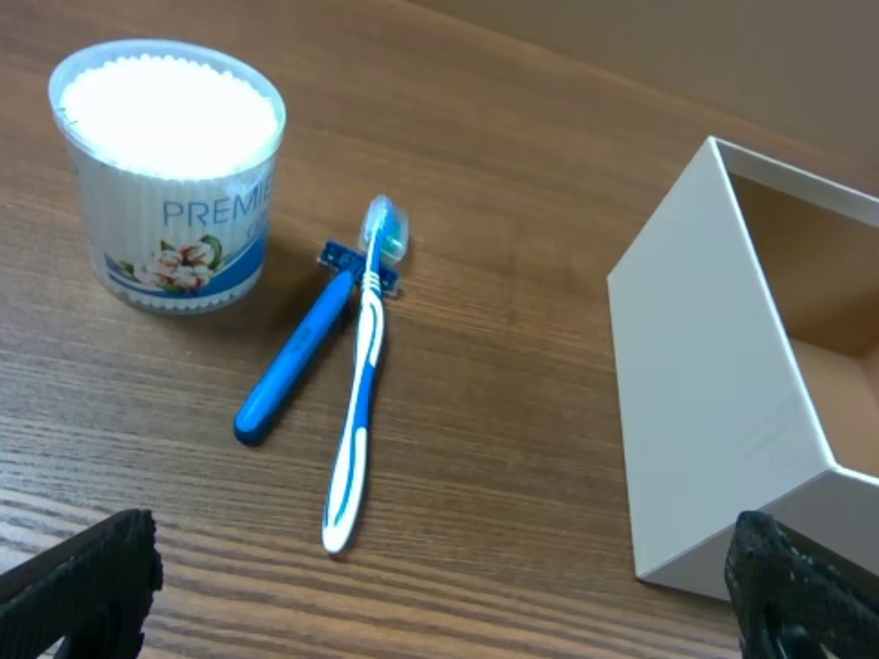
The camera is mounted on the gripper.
End to end, the round white-lidded jar @ (171, 116) spans about 11.0 centimeters.
From the viewpoint of this photo, the round white-lidded jar @ (171, 116) is 22.0 centimeters away.
A straight line from the container @ (158, 218) to the blue-and-white toothbrush @ (385, 226) would be 11.8 centimeters long.
The actual length of the container @ (158, 218) is close to 11.0 centimeters.
